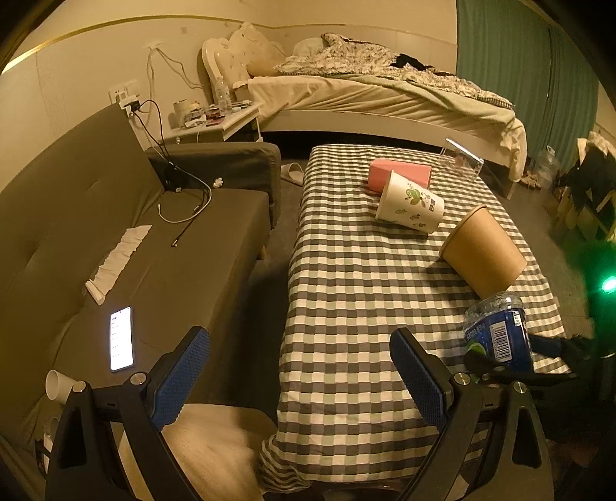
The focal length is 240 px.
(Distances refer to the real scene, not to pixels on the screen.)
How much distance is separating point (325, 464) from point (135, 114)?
117.5 centimetres

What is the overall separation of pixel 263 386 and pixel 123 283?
509mm

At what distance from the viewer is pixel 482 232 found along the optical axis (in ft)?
0.629

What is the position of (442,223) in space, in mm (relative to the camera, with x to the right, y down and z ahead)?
(216, -61, 307)

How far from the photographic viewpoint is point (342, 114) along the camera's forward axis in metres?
1.158

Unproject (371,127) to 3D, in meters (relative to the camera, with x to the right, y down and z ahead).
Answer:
(0.426, -0.798, 1.178)

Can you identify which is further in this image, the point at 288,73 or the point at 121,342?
the point at 288,73

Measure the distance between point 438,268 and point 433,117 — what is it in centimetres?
130.6

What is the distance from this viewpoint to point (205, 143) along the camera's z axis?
0.757 meters

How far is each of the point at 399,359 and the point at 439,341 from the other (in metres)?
0.139

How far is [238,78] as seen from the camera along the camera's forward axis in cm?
117.9

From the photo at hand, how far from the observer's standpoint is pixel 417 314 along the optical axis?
8.72 inches

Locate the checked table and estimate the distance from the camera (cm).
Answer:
(345, 292), 24.6 cm

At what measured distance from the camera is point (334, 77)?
1.061m

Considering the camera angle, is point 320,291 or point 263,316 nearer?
point 320,291

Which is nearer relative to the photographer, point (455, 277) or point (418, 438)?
point (418, 438)

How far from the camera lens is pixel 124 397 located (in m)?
0.055

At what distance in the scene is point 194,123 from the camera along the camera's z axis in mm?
882
